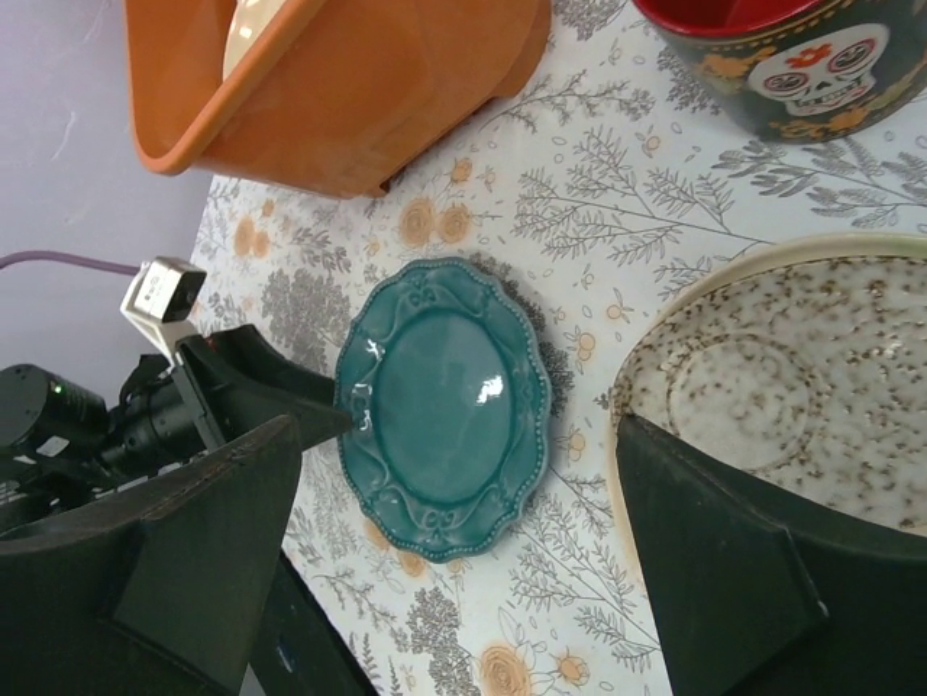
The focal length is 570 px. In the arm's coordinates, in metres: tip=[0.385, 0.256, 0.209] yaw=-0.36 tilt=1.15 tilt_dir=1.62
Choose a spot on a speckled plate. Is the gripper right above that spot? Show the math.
Speckled plate: at (787, 369)
Spot straight below the gripper: (696, 427)
Offset right in the picture ≈ 0.042 m
Offset up in the picture ≈ 0.025 m
Picture right, in the arm's axes = (cos(yaw), sin(yaw)) = (cos(-0.36), sin(-0.36)) = (0.936, -0.352)
Picture up, in the arm's axes = (-sin(yaw), cos(yaw)) = (0.352, 0.936)
Move = offset right × picture right + offset up × picture up = 0.042 × (0.936, -0.352) + 0.025 × (0.352, 0.936) = (0.048, 0.009) m
Goal = tip + move = (0.385, 0.256) + (0.048, 0.009) = (0.433, 0.265) m
Distance to move = √(0.048² + 0.009²) = 0.049 m
Lined up (within 0.02 m)? 0.049 ≥ 0.02, so no
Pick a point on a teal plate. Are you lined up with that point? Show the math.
Teal plate: at (442, 384)
Spot straight below the gripper: (696, 427)
Offset right in the picture ≈ -0.179 m
Offset up in the picture ≈ 0.029 m
Picture right, in the arm's axes = (cos(yaw), sin(yaw)) = (cos(-0.36), sin(-0.36)) = (0.936, -0.352)
Picture up, in the arm's axes = (-sin(yaw), cos(yaw)) = (0.352, 0.936)
Move = offset right × picture right + offset up × picture up = -0.179 × (0.936, -0.352) + 0.029 × (0.352, 0.936) = (-0.157, 0.090) m
Goal = tip + move = (0.385, 0.256) + (-0.157, 0.090) = (0.228, 0.346) m
Distance to move = √((-0.157)² + 0.090²) = 0.181 m
Lined up (within 0.02 m)? 0.181 ≥ 0.02, so no
